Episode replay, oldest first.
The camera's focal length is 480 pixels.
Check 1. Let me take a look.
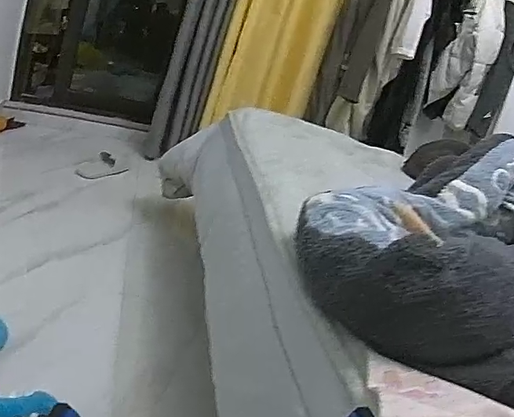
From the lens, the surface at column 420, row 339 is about 1.3 feet away.
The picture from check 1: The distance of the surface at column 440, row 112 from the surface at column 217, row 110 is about 3.5 feet.
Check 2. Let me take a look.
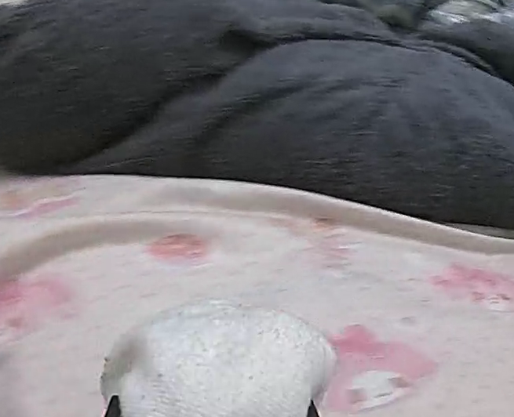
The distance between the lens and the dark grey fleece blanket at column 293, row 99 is 1.0 feet.
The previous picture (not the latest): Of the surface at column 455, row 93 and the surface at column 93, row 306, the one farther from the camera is the surface at column 455, row 93.
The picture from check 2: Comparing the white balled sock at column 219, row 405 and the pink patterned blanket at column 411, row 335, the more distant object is the pink patterned blanket.
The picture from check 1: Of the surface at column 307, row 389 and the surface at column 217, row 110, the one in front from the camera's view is the surface at column 307, row 389.
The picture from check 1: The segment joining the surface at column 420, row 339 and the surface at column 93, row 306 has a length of 2.7 feet.
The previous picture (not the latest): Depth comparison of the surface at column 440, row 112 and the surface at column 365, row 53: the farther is the surface at column 440, row 112.
